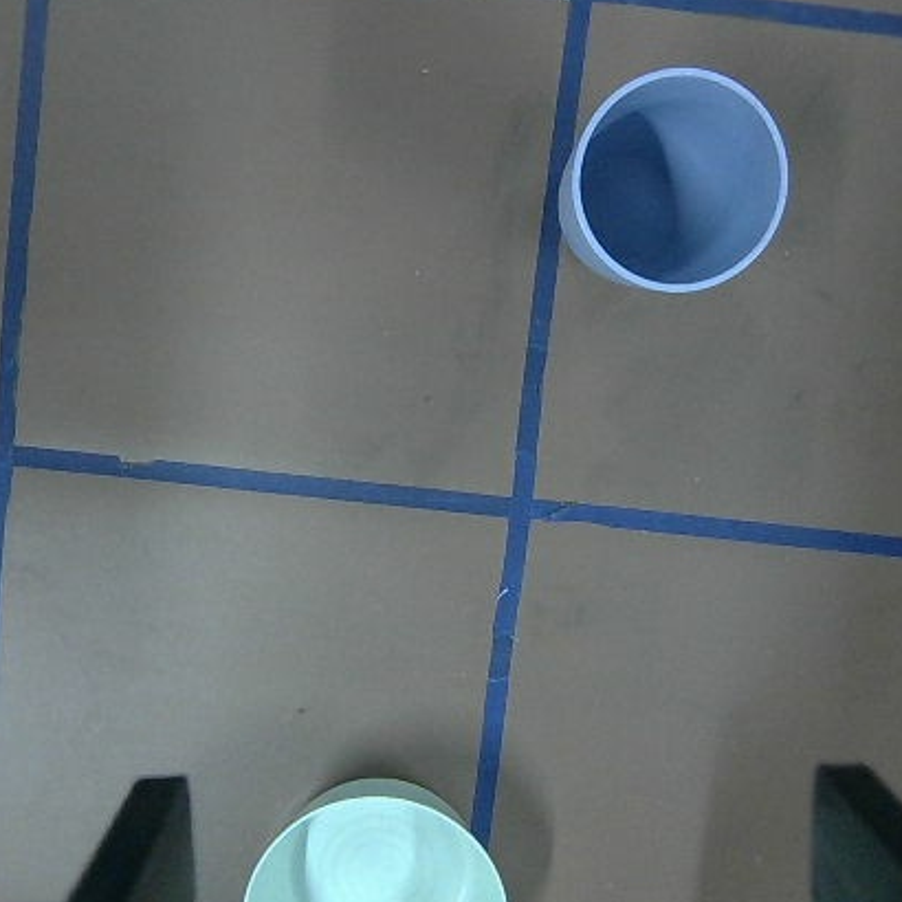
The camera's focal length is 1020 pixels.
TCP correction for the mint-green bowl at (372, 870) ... 3.6 centimeters to the left / 19.8 centimeters down.
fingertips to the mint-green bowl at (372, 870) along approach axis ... 32.3 centimeters.
